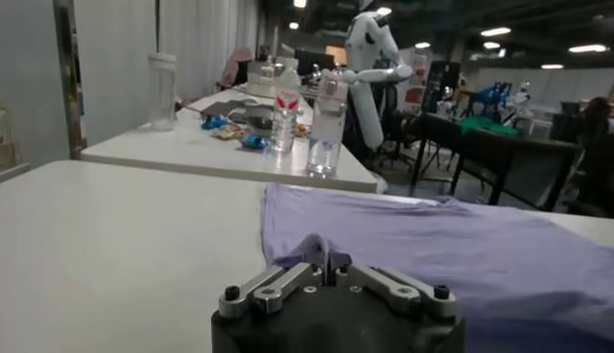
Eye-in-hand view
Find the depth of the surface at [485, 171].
2581 millimeters

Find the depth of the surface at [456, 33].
6724 millimeters

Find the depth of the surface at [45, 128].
669 millimeters

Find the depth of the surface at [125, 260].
314 millimeters

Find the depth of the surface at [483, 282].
344 millimeters

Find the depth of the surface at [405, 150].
4500 millimeters

